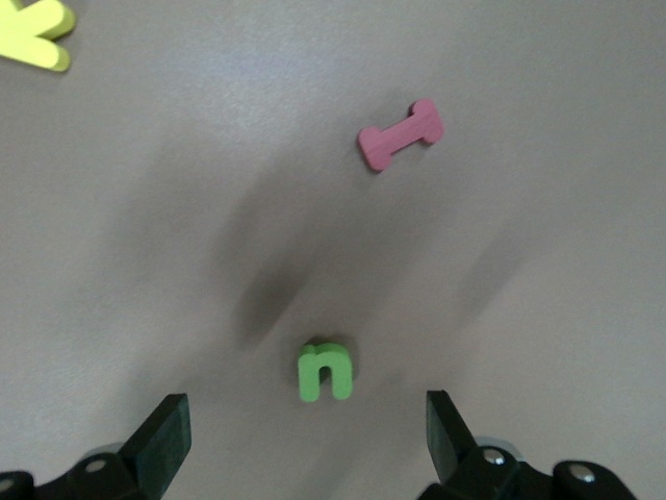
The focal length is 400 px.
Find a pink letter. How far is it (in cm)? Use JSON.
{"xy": [401, 134], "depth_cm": 15.5}
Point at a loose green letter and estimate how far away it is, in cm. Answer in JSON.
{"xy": [341, 366], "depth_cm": 17.5}
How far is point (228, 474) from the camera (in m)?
0.188
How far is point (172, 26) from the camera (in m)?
0.143
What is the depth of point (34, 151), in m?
0.147
